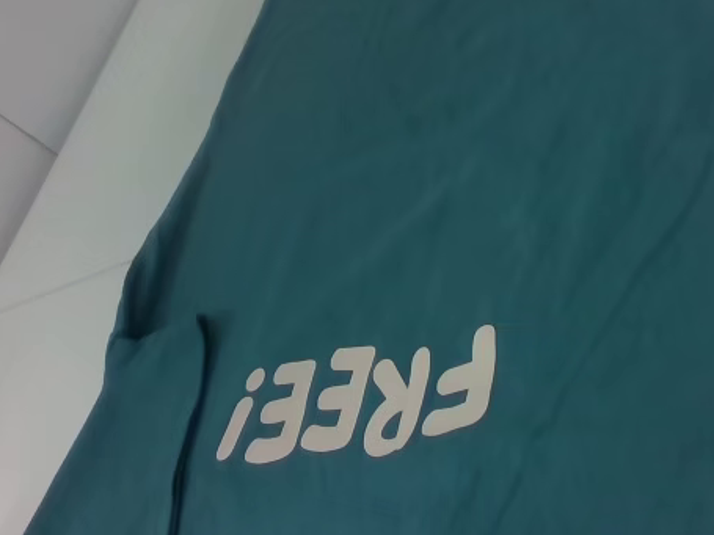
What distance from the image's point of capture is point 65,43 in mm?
1083

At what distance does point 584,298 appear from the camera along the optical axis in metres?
0.36

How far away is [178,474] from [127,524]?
0.128ft

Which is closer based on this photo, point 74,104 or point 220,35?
point 220,35

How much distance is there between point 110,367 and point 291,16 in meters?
0.32

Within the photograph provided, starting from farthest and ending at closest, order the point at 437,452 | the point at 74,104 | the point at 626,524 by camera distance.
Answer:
the point at 74,104, the point at 437,452, the point at 626,524

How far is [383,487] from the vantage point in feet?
1.27

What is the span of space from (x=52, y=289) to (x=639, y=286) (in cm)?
59.5

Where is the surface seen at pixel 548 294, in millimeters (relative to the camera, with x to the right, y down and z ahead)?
(77, 11, 379)

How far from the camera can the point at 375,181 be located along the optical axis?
53.0cm

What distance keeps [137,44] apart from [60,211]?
0.23 m

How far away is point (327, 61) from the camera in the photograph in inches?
26.26

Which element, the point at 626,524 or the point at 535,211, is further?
the point at 535,211

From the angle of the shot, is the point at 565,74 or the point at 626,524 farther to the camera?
the point at 565,74

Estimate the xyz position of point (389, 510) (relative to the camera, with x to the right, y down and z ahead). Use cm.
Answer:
(1.3, 9.7, 37.8)

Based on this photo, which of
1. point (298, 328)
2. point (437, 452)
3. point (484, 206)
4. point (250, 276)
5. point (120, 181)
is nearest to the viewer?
point (437, 452)

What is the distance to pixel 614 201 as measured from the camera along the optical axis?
382mm

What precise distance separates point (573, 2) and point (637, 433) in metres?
0.26

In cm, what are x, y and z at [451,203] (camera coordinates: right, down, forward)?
(4.6, -3.2, 46.5)

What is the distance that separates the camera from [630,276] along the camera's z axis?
0.35 meters

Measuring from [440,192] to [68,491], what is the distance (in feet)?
0.95

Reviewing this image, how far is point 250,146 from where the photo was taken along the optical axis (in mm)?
682

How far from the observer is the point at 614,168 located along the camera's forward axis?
393 millimetres
